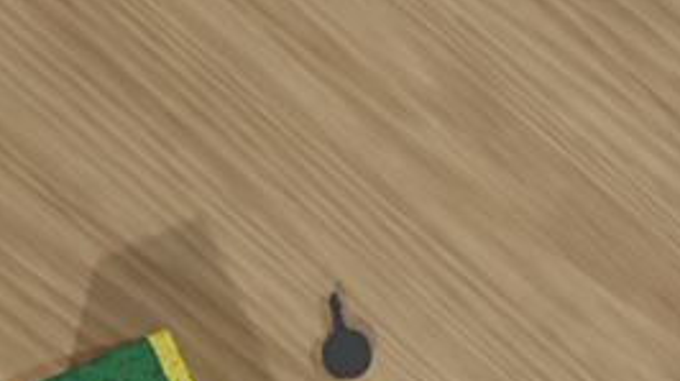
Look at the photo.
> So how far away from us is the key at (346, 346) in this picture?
about 29.3 cm
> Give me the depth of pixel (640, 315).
about 29.1 cm
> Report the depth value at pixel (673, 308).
about 29.0 cm
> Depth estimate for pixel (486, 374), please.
about 29.2 cm
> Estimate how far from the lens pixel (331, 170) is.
about 30.6 cm
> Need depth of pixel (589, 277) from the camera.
about 29.4 cm
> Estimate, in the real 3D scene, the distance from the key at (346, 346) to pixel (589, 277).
about 12.9 cm
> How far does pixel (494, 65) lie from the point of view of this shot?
about 30.8 cm
